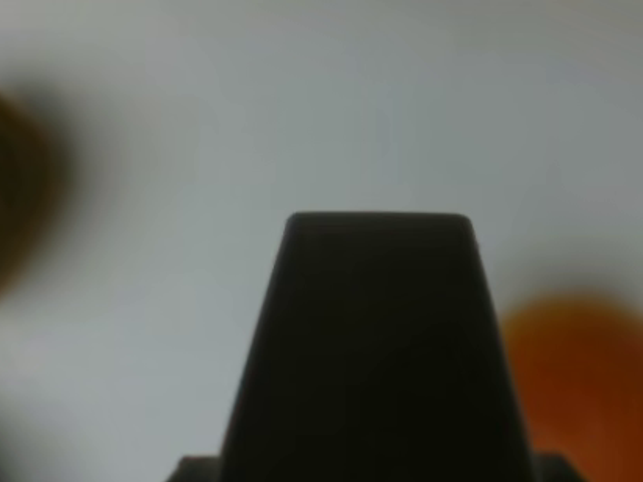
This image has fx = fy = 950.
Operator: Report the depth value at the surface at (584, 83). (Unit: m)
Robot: approximately 0.289 m
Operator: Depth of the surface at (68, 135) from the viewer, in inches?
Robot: approximately 11.9 in
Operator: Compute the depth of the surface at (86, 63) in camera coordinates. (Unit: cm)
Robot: approximately 29.8 cm
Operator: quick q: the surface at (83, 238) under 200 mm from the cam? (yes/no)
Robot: no
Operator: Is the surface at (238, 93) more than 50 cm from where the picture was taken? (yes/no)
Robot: no
